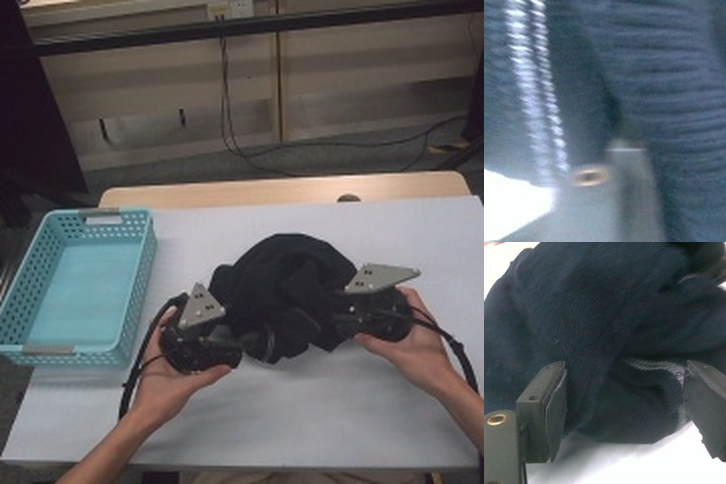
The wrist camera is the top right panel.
<question>Depth estimate for the white zip at pixel (526, 39), please. Answer in cm. No need to be exact.</question>
<answer>9 cm</answer>
<question>Depth estimate for pixel (519, 123), please. Answer in cm. No need to be exact.</question>
<answer>9 cm</answer>
<question>Depth estimate for pixel (534, 43), please. Answer in cm. No need to be exact.</question>
<answer>9 cm</answer>
<question>Depth estimate for pixel (614, 213), please. Answer in cm. No need to be exact.</question>
<answer>6 cm</answer>
<question>Depth estimate for pixel (519, 95), please. Answer in cm. No need to be exact.</question>
<answer>9 cm</answer>
<question>Depth estimate for pixel (501, 24), please. Answer in cm. No need to be exact.</question>
<answer>9 cm</answer>
